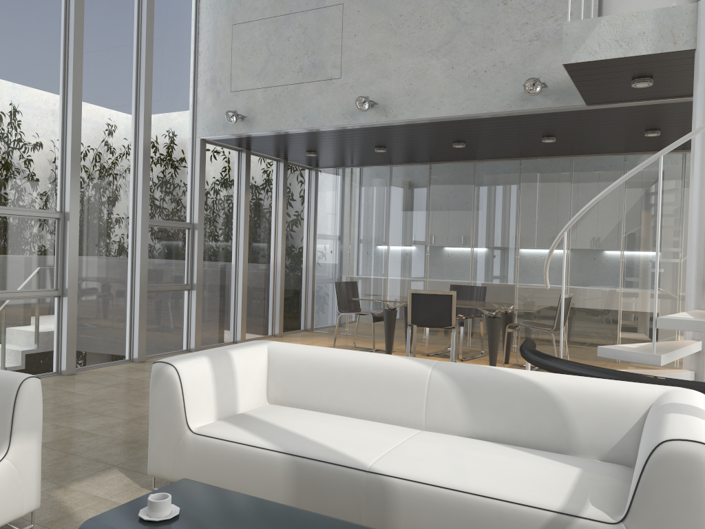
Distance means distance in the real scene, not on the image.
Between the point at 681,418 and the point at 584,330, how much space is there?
6.11 m

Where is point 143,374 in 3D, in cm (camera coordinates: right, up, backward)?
(-214, -112, -624)

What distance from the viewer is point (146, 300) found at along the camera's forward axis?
23.3 ft

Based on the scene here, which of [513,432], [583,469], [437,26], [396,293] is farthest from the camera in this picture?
[396,293]

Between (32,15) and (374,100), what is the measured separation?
11.1 ft

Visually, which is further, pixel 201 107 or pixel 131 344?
pixel 201 107

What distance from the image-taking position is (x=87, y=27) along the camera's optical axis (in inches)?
247

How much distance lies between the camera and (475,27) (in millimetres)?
5973

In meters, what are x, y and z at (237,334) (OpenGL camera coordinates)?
(-1.61, -0.97, -8.51)

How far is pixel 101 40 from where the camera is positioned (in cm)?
644

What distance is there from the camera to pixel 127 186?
6.80 metres

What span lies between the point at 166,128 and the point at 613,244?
19.0ft

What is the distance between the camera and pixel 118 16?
21.7 feet

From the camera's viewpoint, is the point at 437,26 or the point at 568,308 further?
the point at 568,308

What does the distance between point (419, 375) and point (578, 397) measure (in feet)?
2.65

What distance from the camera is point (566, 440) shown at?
9.44ft

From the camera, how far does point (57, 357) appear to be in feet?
20.0

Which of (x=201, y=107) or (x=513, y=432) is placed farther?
(x=201, y=107)

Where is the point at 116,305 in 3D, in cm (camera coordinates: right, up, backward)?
(-260, -45, -673)

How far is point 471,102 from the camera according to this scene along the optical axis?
5.99 metres

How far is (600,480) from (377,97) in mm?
4831

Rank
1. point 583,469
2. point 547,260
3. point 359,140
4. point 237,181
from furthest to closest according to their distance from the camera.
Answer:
point 237,181 → point 359,140 → point 547,260 → point 583,469

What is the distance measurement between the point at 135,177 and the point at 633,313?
20.7 feet
